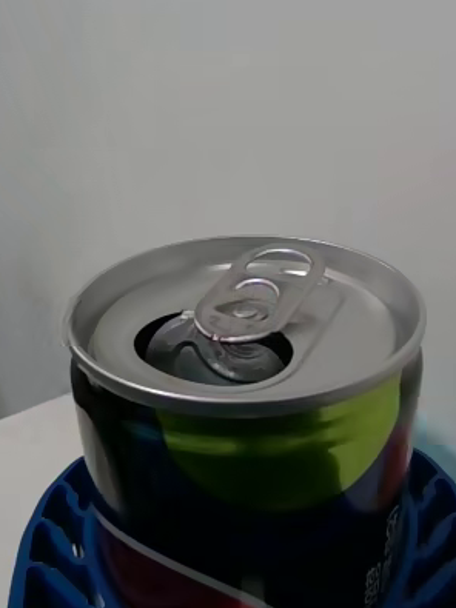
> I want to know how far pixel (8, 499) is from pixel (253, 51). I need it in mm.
565 millimeters
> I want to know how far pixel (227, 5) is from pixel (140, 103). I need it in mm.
175 millimeters
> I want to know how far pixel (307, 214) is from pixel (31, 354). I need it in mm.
828 millimeters
